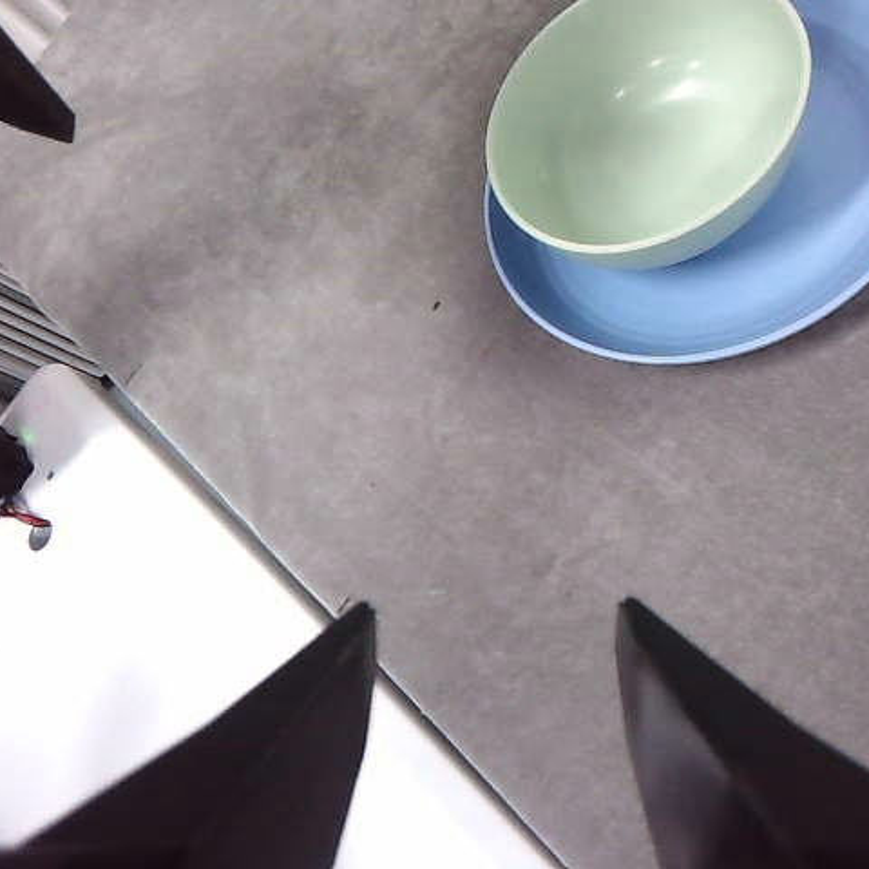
How far in front of the tool tip does the bowl @ (645,118) sit along the approach axis, ignoring sideways offset in centimetres?
Answer:
Around 32.5cm.
Looking at the image, does the bowl @ (645,118) sit to the right of the end effector?
Answer:
Yes.
How far sideways must you move the gripper to be aligned with the blue plate @ (859,185) in centimetres?
Answer:
Right 15.4cm.
